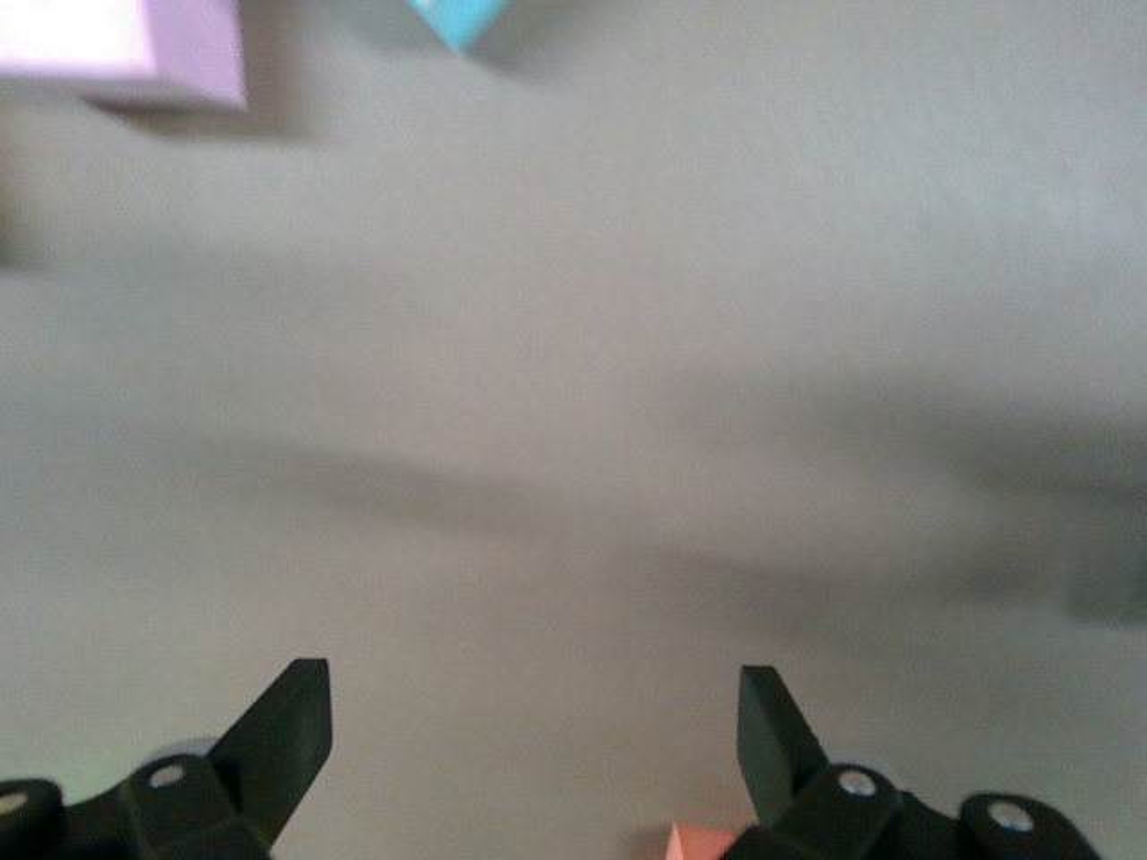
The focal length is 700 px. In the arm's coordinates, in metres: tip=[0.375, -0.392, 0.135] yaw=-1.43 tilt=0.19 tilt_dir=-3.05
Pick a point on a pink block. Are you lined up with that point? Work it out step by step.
Pink block: at (129, 52)
Where the gripper would land: (558, 490)
Offset right in the picture ≈ -0.122 m
Offset up in the picture ≈ 0.161 m
Picture right, in the arm's axes = (cos(yaw), sin(yaw)) = (cos(-1.43), sin(-1.43)) = (0.140, -0.990)
Picture up, in the arm's axes = (-sin(yaw), cos(yaw)) = (0.990, 0.140)
Move = offset right · picture right + offset up · picture up = -0.122 · (0.140, -0.990) + 0.161 · (0.990, 0.140) = (0.142, 0.143) m
Target = tip + move = (0.375, -0.392) + (0.142, 0.143) = (0.517, -0.249) m
Length of the move = √(0.142² + 0.143²) = 0.202 m
Lined up (within 0.02 m)? 0.202 ≥ 0.02, so no
